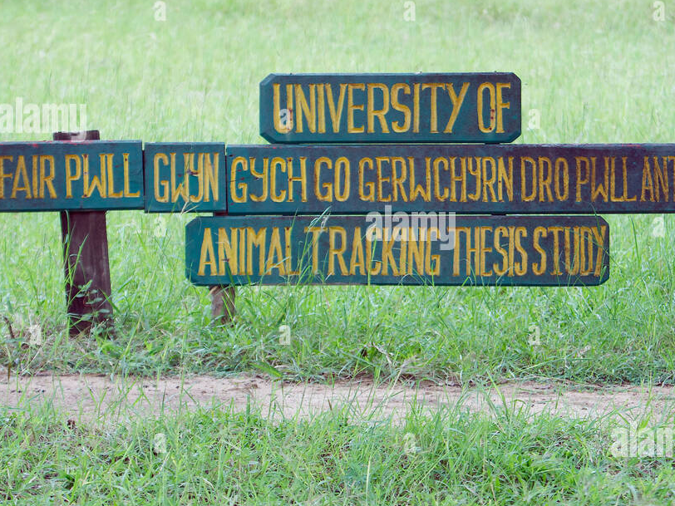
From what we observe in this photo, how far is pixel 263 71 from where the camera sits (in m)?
10.4

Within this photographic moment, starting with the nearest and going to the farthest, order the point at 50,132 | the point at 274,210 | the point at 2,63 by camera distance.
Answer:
the point at 274,210
the point at 50,132
the point at 2,63

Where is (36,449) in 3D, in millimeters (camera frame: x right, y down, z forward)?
(-1122, 739, 3754)

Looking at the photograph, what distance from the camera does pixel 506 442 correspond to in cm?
364

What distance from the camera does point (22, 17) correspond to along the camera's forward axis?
13.5 metres

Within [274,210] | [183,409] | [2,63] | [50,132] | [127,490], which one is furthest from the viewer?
[2,63]

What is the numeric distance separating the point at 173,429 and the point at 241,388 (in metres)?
0.68

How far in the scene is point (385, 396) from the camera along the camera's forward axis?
4.20m

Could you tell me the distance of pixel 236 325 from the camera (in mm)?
4965

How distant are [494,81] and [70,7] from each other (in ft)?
34.3

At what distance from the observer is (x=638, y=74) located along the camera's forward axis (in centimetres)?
1006

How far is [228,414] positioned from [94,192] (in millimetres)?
1528

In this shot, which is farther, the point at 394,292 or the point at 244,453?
the point at 394,292

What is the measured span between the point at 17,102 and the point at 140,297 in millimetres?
4092

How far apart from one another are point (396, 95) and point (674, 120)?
4.14 m

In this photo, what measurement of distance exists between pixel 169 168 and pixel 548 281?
1.94m

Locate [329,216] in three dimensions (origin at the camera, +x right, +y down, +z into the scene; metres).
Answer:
(-0.04, -0.18, 4.84)

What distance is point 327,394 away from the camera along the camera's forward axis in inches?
172

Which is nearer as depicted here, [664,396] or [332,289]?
[664,396]

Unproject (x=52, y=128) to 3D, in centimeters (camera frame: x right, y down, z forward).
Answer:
(-245, -107, 868)

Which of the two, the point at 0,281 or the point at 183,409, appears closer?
the point at 183,409

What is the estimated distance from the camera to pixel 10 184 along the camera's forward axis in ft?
16.0

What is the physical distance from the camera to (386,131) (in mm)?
4813
